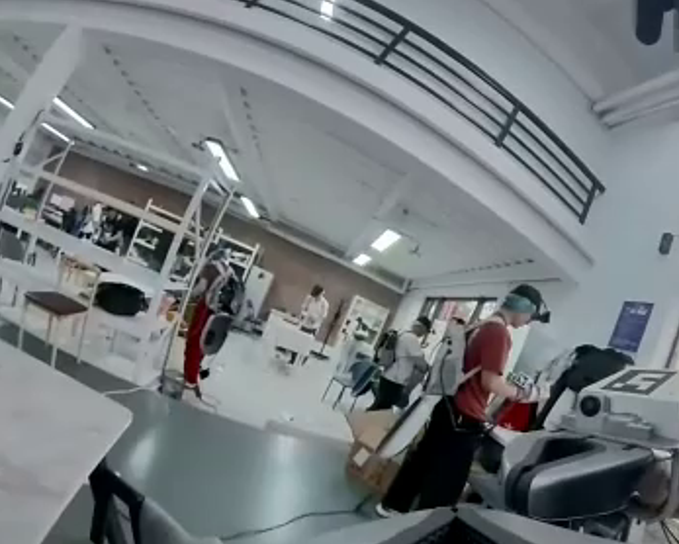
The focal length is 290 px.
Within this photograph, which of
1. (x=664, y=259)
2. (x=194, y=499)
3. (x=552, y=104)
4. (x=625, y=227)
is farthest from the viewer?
(x=552, y=104)

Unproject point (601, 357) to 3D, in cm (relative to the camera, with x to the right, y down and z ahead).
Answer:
(182.0, 50.9, 148.3)

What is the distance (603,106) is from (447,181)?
8.782 ft

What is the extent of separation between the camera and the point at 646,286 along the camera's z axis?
1611mm

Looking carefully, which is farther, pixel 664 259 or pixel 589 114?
pixel 589 114

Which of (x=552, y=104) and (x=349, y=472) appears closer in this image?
(x=349, y=472)

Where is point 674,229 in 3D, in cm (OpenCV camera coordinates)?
(271.3, -62.7, 156.3)

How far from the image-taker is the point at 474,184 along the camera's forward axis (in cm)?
234.4

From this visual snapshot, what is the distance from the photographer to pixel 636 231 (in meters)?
1.954

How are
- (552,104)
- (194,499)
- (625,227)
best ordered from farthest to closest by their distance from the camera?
(552,104), (625,227), (194,499)

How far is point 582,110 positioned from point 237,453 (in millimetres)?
4887

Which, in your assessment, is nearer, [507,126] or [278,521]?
[278,521]

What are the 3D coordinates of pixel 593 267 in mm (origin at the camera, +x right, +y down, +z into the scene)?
(2456, -214, 2287)

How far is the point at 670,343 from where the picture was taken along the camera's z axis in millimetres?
1301

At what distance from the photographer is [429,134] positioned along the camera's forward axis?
234.7 centimetres

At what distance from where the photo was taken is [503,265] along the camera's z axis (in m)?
3.751

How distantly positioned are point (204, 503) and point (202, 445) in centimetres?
55.7

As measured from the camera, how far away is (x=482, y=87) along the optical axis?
2663 mm

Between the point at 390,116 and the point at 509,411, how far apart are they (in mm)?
2632

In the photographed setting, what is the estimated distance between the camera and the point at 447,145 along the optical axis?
235.1 cm

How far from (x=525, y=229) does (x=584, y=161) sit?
152.9 cm

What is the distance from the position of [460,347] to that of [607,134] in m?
3.761

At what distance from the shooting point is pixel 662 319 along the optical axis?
1.350 meters
